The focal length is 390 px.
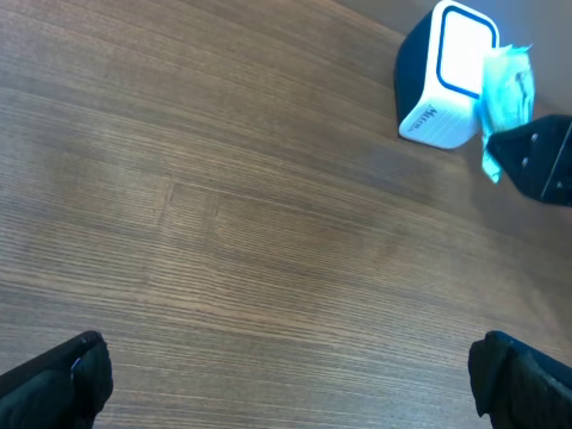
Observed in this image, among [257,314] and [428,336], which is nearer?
[257,314]

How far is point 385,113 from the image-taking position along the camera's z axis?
42.1 cm

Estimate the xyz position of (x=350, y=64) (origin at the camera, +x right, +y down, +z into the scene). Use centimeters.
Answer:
(7.3, -16.7, 42.8)

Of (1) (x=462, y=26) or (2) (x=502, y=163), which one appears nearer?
(2) (x=502, y=163)

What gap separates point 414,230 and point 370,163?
0.079 metres

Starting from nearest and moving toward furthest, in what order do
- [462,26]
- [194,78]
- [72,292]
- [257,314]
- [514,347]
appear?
[514,347]
[72,292]
[257,314]
[194,78]
[462,26]

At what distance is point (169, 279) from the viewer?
28.0 centimetres

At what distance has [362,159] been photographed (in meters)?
0.386

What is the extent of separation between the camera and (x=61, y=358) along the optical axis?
79mm

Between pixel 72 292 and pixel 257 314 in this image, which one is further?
pixel 257 314

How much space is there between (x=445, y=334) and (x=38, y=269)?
12.96 inches

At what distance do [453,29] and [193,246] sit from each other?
0.328 m

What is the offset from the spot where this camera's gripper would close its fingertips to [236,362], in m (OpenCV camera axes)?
(-0.037, 0.072, 0.181)

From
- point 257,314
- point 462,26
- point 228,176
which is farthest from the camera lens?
point 462,26

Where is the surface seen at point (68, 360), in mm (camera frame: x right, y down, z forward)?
(-45, 30, 81)

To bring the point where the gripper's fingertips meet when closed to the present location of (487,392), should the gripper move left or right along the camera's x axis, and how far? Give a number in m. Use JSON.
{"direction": "right", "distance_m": 0.047}

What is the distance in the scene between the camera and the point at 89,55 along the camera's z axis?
0.318 metres

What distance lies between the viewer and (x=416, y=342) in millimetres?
335

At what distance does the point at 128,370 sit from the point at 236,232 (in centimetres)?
12.2

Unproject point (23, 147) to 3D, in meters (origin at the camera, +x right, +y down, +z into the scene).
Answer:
(-0.184, -0.047, 0.275)

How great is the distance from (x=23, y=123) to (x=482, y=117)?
0.395m

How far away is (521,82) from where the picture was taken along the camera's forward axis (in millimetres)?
346

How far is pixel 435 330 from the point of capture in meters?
0.347

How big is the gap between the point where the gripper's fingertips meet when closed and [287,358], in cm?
20.9

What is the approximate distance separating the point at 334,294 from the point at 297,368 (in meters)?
0.067

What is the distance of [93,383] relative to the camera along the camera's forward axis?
91mm

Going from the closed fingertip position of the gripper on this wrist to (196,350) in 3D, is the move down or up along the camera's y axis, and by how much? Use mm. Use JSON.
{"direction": "down", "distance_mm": 61}
